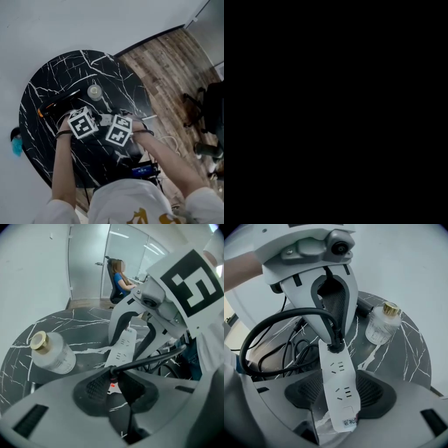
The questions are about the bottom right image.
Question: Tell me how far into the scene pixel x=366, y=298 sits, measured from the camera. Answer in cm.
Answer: 32.4 cm

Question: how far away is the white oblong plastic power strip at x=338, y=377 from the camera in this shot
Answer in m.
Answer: 0.095 m

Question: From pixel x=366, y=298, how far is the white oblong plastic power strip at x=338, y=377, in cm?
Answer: 40.2 cm

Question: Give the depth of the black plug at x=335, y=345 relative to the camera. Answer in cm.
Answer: 10.7 cm

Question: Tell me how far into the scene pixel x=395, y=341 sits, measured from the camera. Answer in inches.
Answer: 5.8 in

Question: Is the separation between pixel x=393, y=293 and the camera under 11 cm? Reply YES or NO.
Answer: NO

